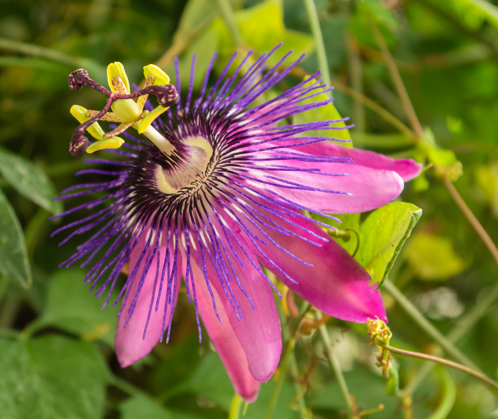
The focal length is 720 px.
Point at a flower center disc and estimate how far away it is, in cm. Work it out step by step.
Pixel: (185, 165)
Edges: (161, 191), (208, 141)
Span in the image = sqrt((208 - 161)^2 + (191 - 141)^2) = 69 px
Real span: about 1.8 cm
Depth = focal length * real span / span in the image = 720 * 1.8 / 69 = 18.8 cm
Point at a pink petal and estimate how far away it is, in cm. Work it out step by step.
Pixel: (324, 276)
Edges: (247, 224), (386, 319)
Span in the image = sqrt((386 - 247)^2 + (319 - 224)^2) = 168 px
Real span: about 3.9 cm
Depth = focal length * real span / span in the image = 720 * 3.9 / 168 = 16.7 cm
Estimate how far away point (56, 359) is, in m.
0.221
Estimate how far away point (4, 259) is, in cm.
19.3
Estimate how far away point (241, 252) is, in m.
0.170
